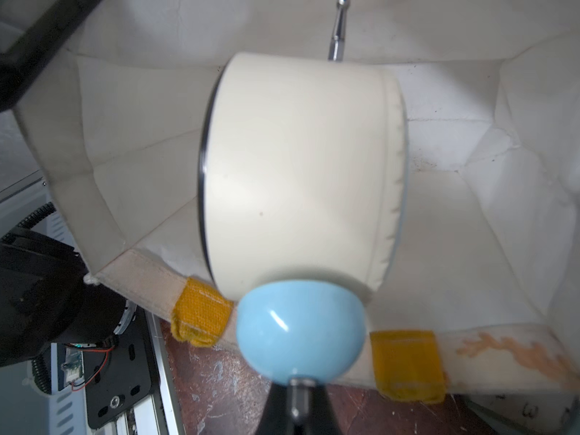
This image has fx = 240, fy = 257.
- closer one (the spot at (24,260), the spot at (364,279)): The spot at (364,279)
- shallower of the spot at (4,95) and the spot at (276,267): The spot at (276,267)
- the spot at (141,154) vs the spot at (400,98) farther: The spot at (141,154)
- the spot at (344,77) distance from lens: 7 centimeters
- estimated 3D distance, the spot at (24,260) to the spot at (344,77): 24 centimeters
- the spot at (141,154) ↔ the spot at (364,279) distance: 19 centimeters
